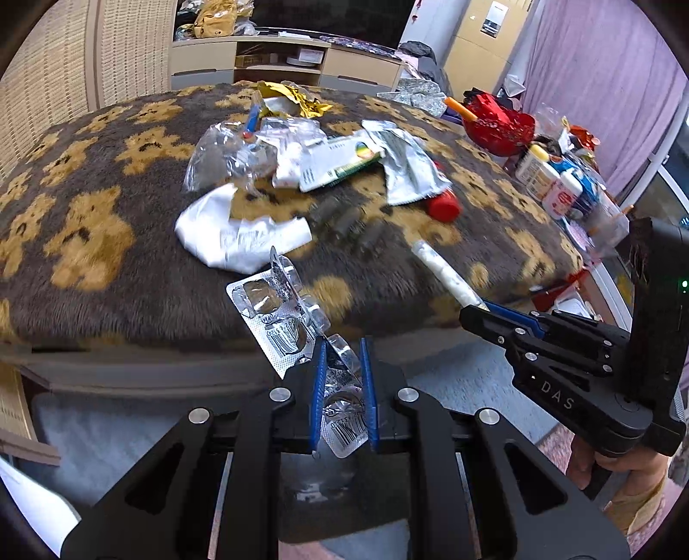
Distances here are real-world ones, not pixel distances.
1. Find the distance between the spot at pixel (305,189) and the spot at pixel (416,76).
Around 72.1 in.
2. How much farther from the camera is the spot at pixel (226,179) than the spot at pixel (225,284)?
Estimated 1.9 in.
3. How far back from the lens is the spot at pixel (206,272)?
6.5 in from the camera.
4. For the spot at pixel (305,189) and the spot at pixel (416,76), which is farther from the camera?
Probably the spot at pixel (416,76).
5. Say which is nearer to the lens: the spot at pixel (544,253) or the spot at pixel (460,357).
the spot at pixel (544,253)
